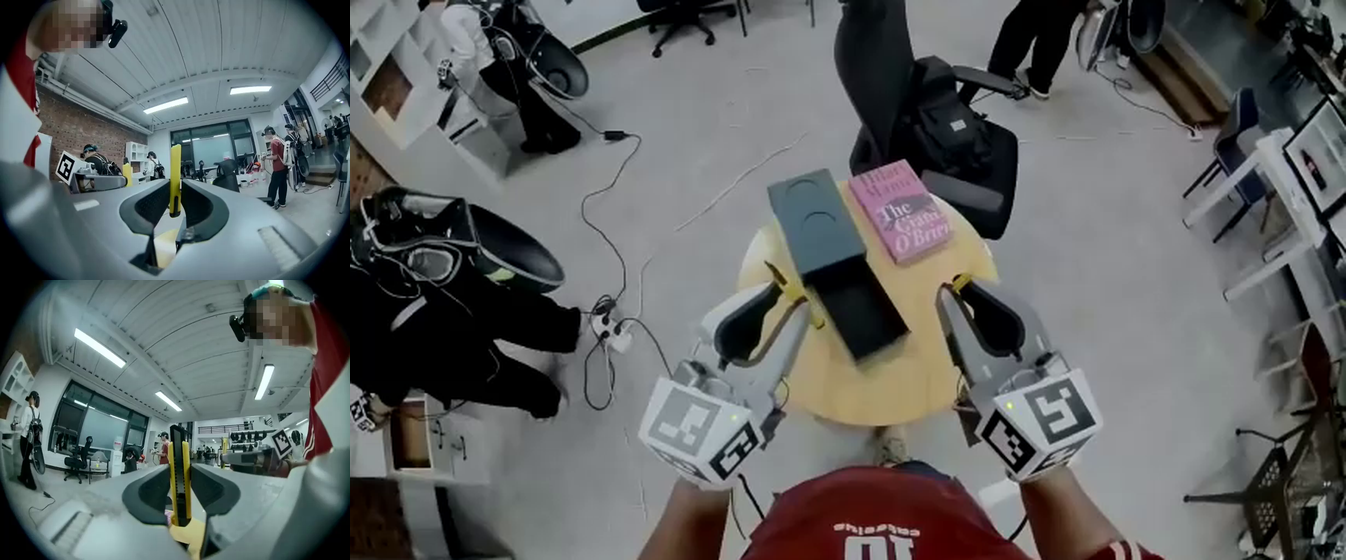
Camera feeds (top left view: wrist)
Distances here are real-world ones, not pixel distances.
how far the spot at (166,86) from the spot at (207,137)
Approximately 2521 mm.

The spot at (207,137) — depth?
Maybe 3340 mm.

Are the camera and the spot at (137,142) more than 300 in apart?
nope

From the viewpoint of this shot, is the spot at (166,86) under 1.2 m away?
nope

